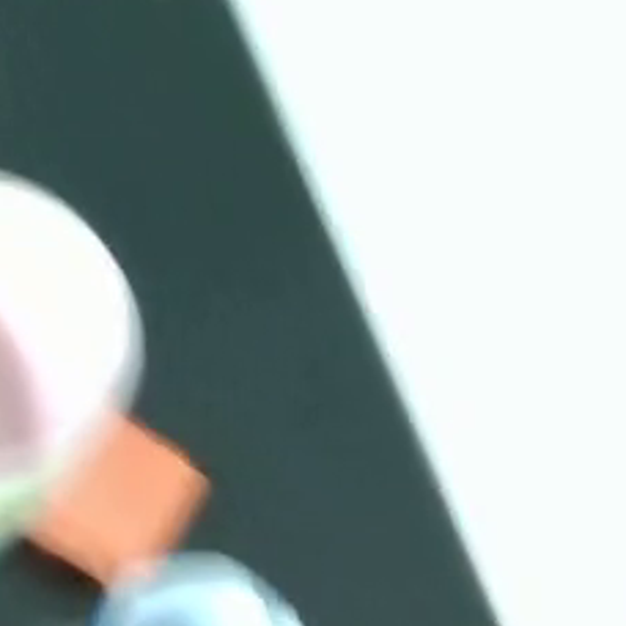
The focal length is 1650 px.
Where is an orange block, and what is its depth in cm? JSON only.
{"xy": [122, 514], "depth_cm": 52.4}
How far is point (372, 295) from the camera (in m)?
0.604
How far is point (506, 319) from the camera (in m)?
0.604
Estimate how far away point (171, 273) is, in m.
0.577
